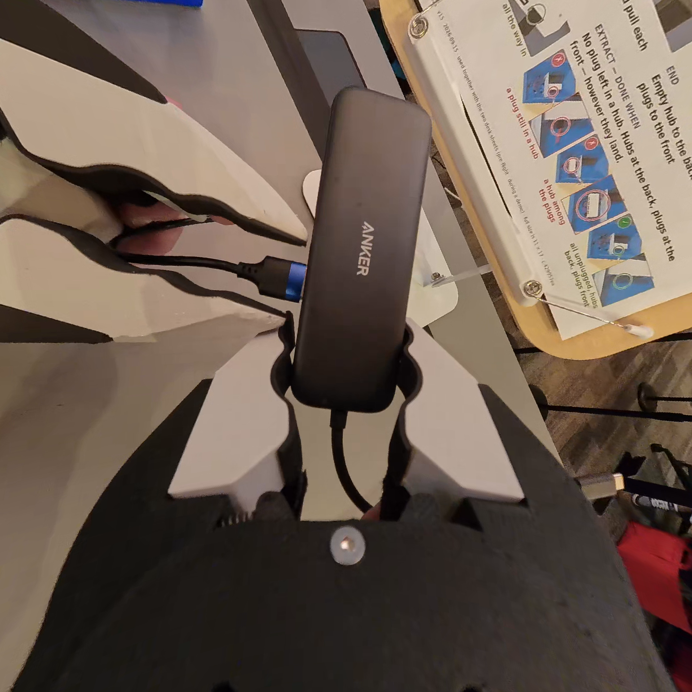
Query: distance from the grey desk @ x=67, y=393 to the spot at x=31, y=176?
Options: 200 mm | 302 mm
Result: 200 mm
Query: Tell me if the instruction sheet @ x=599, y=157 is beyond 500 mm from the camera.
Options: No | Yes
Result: No
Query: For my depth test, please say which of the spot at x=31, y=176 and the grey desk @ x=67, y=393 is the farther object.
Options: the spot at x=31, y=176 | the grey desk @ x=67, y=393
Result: the grey desk @ x=67, y=393
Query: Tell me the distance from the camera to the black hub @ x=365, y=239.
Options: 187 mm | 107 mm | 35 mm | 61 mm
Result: 107 mm
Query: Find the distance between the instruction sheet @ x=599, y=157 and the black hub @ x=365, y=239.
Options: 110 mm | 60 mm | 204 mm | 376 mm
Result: 204 mm
